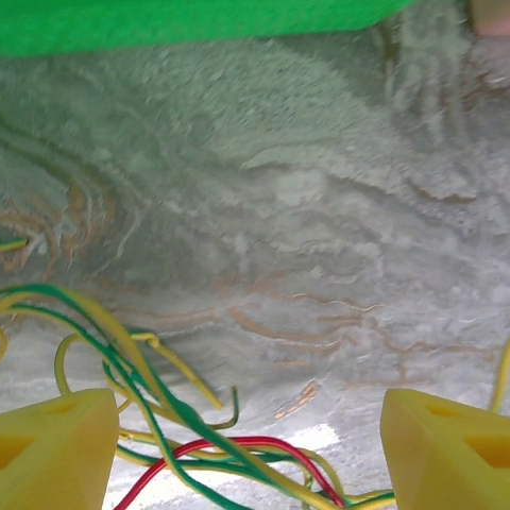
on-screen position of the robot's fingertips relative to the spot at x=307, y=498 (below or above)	above
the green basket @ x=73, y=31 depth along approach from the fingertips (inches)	3.2
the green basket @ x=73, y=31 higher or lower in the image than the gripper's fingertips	higher
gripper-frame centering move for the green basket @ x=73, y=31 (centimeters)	5.7 to the left / 8.0 up
